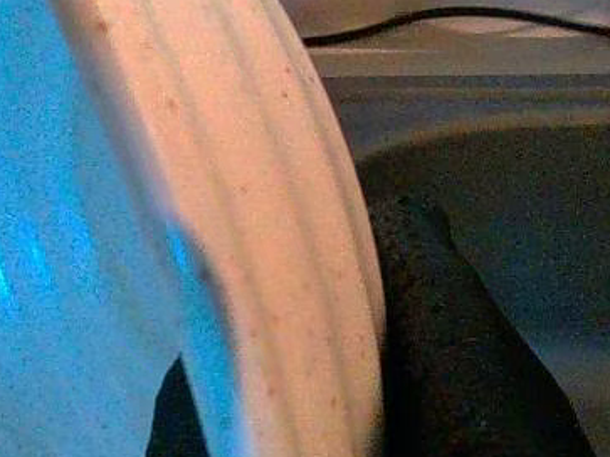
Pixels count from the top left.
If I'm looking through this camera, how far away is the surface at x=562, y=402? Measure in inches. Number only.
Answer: 2.6
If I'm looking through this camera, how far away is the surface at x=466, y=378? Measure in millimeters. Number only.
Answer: 64
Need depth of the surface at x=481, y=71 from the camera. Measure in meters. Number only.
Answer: 0.374
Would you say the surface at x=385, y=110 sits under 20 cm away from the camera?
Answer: no
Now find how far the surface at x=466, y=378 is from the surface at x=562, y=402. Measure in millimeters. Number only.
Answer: 10
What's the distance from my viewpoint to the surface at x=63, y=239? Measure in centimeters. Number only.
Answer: 16.0
